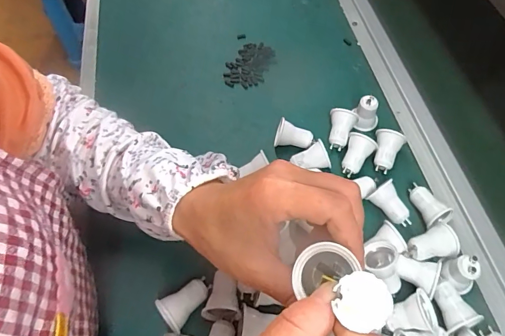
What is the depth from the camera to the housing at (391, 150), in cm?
41.7
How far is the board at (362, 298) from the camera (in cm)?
15.7
